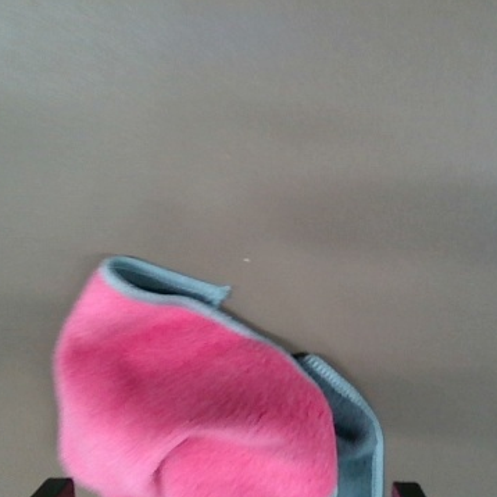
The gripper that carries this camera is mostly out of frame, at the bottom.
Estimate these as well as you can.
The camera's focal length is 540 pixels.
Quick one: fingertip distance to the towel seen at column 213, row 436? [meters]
0.057 m
